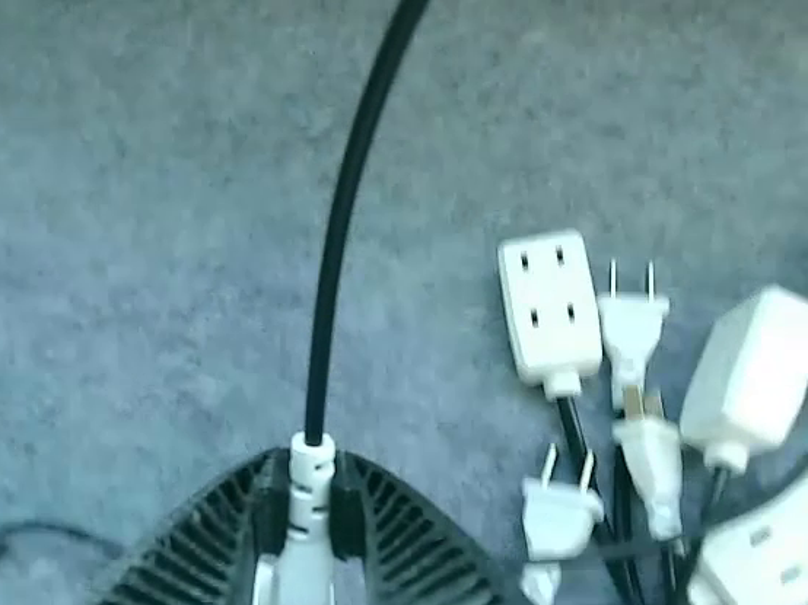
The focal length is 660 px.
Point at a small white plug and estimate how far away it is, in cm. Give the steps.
Pixel: (630, 317)
Opposite edges: (603, 333), (659, 333)
Size in pixels = 659 - 603 = 56 px
Actual size ≈ 1.8 cm
Distance = focal length × actual size / size in pixels = 660 × 1.8 / 56 = 21.2 cm
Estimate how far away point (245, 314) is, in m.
0.269
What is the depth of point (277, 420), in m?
0.250
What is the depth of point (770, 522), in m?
0.185
